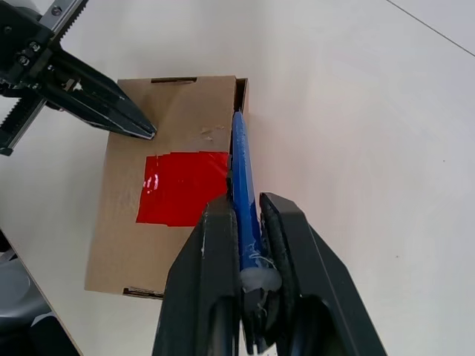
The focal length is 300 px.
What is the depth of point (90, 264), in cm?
15.7
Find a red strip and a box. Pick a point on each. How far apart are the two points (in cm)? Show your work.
Red strip: at (182, 181), depth ≈ 16.1 cm
Box: at (190, 110), depth ≈ 17.2 cm
Gap in the image plane ≈ 4.1 cm
Depth gap = 17.2 - 16.1 = 1.1 cm
Total distance = sqrt(gap in the image plane^2 + depth gap^2) = sqrt(4.1^2 + 1.1^2) = 4.2 cm
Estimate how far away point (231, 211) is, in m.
0.08
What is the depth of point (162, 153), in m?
0.17
